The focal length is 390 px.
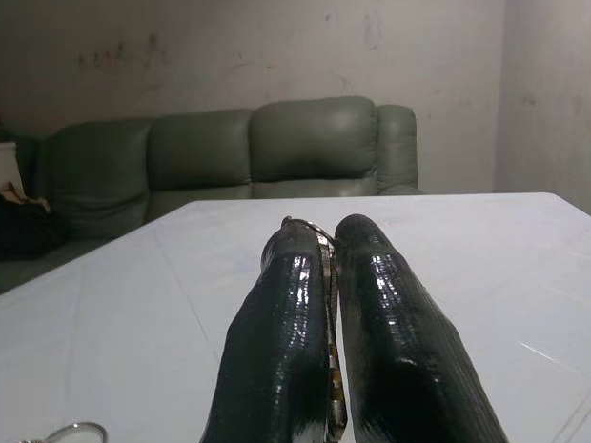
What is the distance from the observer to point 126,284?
1.563 ft

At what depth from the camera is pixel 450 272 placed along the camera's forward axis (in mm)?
446

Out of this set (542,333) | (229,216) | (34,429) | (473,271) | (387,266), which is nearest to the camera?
(387,266)

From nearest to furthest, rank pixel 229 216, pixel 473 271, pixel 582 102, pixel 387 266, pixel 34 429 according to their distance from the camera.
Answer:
pixel 387 266
pixel 34 429
pixel 473 271
pixel 229 216
pixel 582 102

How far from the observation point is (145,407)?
27.0 centimetres

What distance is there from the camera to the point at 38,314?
16.33 inches

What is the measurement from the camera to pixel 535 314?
0.355m

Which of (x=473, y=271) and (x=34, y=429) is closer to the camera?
(x=34, y=429)

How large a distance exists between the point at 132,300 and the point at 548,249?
51.2 centimetres

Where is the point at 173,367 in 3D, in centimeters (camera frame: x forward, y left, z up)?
(31.1, 9.7, -11.7)

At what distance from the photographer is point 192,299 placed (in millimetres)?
423

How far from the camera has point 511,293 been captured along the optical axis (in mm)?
394

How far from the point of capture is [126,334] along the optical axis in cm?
36.3

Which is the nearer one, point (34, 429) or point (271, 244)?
point (271, 244)

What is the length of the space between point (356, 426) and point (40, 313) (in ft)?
1.490

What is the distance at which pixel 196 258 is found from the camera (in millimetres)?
543

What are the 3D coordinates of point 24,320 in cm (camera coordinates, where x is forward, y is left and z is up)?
(40.5, 28.4, -10.4)

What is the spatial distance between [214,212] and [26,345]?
491mm

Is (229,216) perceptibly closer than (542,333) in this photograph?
No

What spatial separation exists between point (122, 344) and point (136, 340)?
1.2 centimetres

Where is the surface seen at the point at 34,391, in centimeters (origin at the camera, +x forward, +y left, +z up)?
(29.4, 19.7, -12.8)

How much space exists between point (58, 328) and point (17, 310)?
9.0 cm

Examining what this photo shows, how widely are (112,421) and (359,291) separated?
0.259 metres
